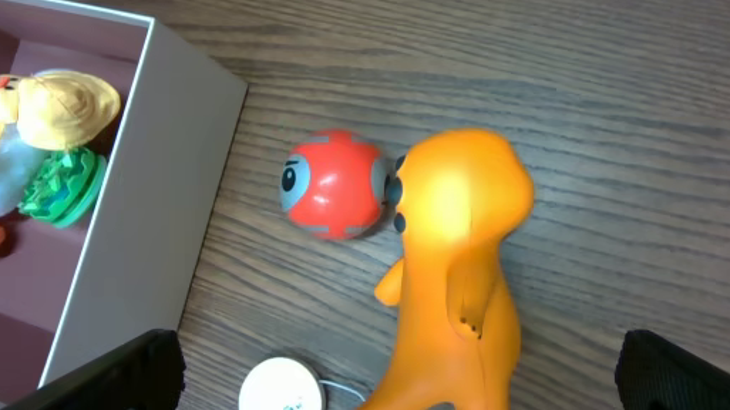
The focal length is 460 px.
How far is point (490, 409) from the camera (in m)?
0.199
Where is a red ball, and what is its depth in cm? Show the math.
Pixel: (335, 171)
Edge pixels: (332, 130), (332, 238)
Size in pixels = 238 − 130 = 108 px
Actual size ≈ 5.5 cm
Depth = focal length × actual size / size in pixels = 460 × 5.5 / 108 = 23.4 cm
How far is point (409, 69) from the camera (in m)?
0.285
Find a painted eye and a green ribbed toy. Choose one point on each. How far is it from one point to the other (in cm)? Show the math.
Painted eye: pixel (298, 171), depth ≈ 22.8 cm
Green ribbed toy: pixel (63, 190), depth ≈ 27.0 cm
Gap across the image ≈ 14.8 cm
Depth gap = 27.0 − 22.8 = 4.2 cm
Distance = √(gap across the image² + depth gap²) = √(14.8² + 4.2²) = 15.4 cm
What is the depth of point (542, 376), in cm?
24.9
